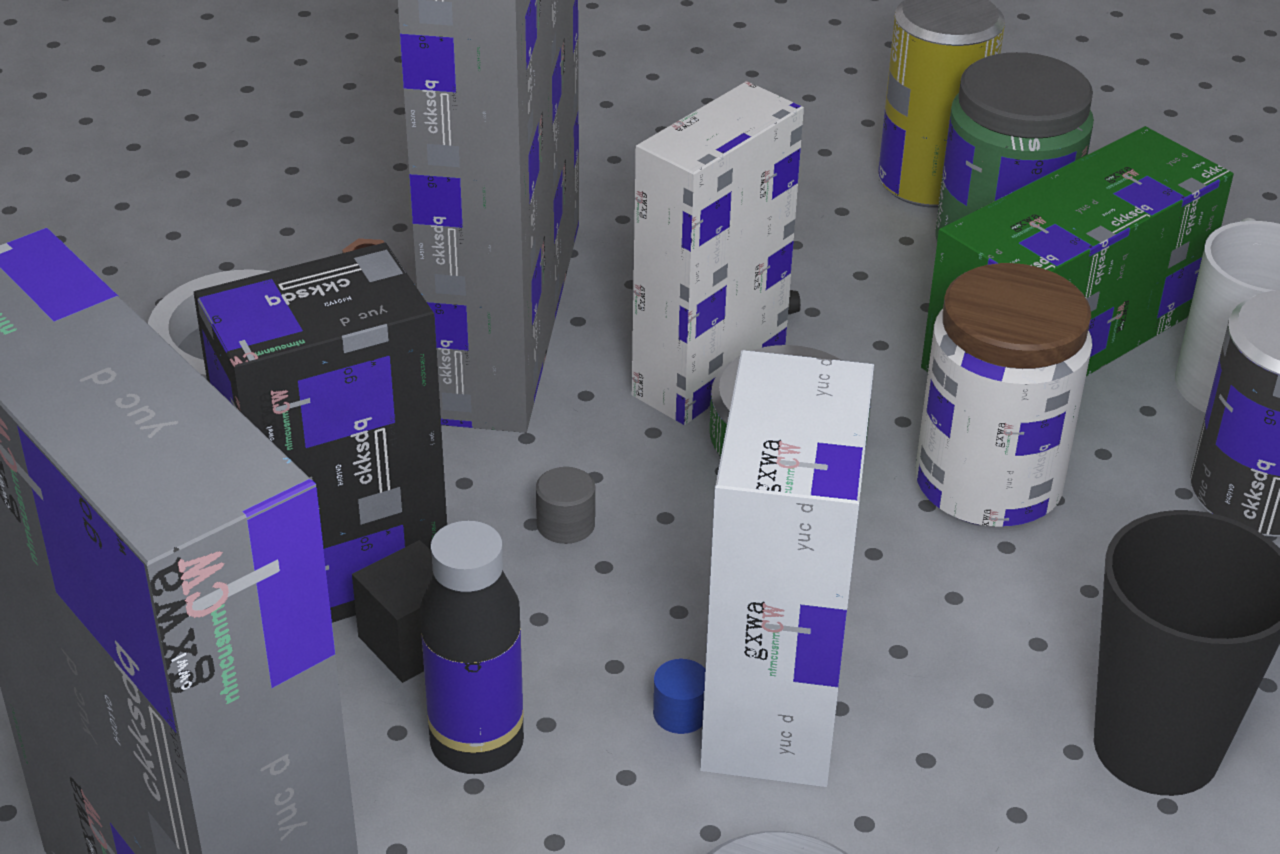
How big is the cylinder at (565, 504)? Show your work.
True span ≈ 3.9 cm
Opposite edges: (565, 467), (565, 543)
Span in the image = 543 − 467 = 76 px
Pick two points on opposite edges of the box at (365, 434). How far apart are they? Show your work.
True span ≈ 15.1 cm
Opposite edges: (280, 269), (421, 541)
Span in the image = √((421 − 280)² + (541 − 269)²) = 306 px
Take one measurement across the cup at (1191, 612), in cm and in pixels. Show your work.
True span ≈ 12.9 cm
Opposite edges: (1179, 794), (1198, 511)
Span in the image = √((1198 − 1179)² + (794 − 511)²) = 284 px
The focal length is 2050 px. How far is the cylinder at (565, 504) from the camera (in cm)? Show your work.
Depth = focal length × true span / span in the image = 2050 × 3.9 / 76 = 105.2 cm
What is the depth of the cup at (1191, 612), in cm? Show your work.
Depth = focal length × true span / span in the image = 2050 × 12.9 / 284 = 93.1 cm
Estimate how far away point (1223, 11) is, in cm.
149.2
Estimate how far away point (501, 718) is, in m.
0.91
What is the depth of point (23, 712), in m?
0.81
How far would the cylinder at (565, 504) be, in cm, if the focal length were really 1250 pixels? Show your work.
Depth = focal length × true span / span in the image = 1250 × 3.9 / 76 = 64.1 cm
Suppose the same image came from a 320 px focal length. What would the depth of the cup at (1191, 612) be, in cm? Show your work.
Depth = focal length × true span / span in the image = 320 × 12.9 / 284 = 14.5 cm
